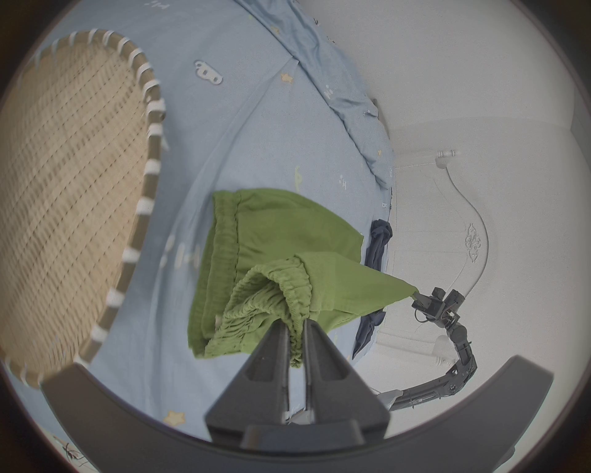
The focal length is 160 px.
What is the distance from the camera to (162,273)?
0.134 metres

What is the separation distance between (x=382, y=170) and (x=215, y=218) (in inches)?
31.40

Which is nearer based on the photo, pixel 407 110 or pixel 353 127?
pixel 353 127

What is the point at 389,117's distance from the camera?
3.951 ft

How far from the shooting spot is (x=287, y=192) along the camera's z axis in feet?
0.872

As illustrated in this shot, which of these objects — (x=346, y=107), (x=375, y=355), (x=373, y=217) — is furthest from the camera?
(x=375, y=355)

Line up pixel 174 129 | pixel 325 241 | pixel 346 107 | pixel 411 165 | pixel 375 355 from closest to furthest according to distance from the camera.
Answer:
pixel 174 129 < pixel 325 241 < pixel 346 107 < pixel 375 355 < pixel 411 165

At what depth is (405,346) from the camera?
2.323 feet

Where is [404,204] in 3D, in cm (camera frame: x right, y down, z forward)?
(78.5, -23.2, 99.5)

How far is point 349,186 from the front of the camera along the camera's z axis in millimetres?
477

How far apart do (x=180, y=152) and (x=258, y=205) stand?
0.120 meters

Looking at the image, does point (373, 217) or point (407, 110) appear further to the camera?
point (407, 110)

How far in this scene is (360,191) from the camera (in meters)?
0.559

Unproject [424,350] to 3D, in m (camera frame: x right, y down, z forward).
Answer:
(0.735, 0.648, 0.630)

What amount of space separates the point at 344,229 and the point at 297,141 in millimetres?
250

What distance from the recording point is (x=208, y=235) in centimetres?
17.3

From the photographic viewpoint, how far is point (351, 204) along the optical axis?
0.491 metres

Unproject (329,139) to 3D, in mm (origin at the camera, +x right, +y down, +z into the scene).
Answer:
(94, -269, 392)

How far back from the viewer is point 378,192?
764 millimetres

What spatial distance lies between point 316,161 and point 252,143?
17.4cm

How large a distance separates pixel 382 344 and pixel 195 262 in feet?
3.662

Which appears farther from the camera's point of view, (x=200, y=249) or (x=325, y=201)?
(x=325, y=201)

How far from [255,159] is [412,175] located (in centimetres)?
128.6
